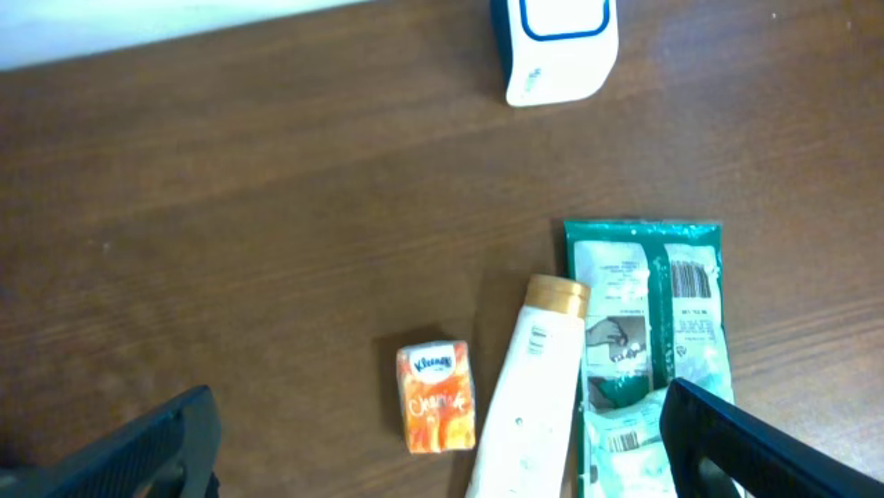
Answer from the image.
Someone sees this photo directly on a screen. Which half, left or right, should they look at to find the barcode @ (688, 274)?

right

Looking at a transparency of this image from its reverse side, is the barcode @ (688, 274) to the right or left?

left

